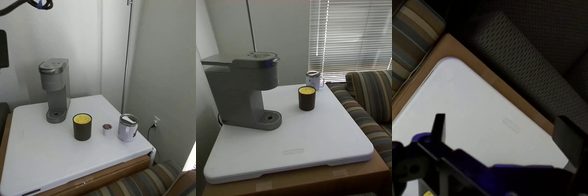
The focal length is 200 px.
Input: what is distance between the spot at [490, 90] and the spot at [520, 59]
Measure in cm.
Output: It comes to 16.1 cm.
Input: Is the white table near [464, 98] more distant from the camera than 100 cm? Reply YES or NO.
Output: NO.
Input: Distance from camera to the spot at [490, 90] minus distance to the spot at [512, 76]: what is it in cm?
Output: Just about -10.3 cm.
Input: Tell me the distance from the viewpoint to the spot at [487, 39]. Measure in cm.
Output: It's 61.4 cm away.
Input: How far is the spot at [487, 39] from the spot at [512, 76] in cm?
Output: Roughly 15.9 cm.
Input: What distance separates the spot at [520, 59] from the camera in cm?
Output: 66.8 cm or so.
